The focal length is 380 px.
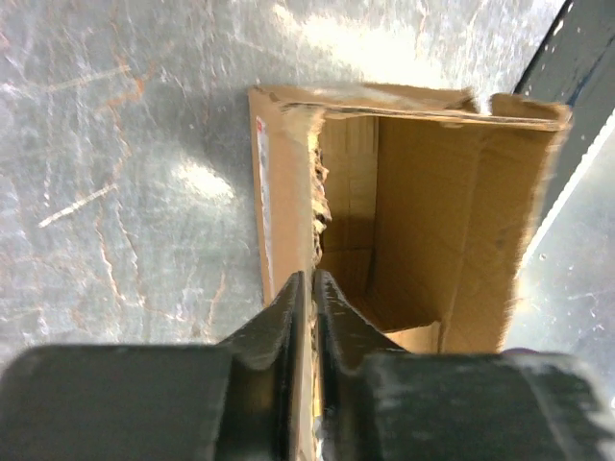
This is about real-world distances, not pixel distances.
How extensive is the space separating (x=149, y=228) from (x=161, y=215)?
1.5cm

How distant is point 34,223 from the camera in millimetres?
292

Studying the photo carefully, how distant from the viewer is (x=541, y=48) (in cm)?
34.2

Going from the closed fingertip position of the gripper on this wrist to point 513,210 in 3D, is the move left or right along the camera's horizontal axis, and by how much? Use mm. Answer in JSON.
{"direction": "right", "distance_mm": 99}

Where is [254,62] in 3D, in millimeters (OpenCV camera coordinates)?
(-45, -130, 288)

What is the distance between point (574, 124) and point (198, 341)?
1.430 ft

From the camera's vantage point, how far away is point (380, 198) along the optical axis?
317mm

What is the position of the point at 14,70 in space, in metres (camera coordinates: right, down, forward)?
(-0.202, -0.110, 0.253)

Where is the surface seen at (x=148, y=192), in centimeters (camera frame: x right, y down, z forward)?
(-13.4, -3.2, 30.4)

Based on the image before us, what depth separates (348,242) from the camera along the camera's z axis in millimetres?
338

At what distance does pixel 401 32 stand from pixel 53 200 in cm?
30.7

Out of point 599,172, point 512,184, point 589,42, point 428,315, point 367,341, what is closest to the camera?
point 367,341

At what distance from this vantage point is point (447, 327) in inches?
9.56

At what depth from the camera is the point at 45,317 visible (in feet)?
1.056

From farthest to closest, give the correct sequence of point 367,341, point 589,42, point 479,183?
1. point 589,42
2. point 479,183
3. point 367,341

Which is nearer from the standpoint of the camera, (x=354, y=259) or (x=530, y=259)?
(x=354, y=259)

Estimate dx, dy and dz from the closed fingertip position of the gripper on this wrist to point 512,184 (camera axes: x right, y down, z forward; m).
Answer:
(0.098, -0.041, 0.032)

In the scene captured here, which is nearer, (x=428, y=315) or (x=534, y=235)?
(x=428, y=315)

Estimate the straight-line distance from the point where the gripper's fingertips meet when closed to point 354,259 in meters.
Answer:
0.198

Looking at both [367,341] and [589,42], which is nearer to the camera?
[367,341]

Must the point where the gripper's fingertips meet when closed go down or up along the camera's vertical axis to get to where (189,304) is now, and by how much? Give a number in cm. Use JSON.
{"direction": "down", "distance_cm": 5.0}

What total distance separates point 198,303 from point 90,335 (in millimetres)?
99

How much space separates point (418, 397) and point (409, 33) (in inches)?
13.26

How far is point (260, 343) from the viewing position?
0.080 m

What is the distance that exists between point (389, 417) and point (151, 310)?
0.355m

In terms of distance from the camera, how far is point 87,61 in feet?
0.857

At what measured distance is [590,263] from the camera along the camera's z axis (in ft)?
1.519
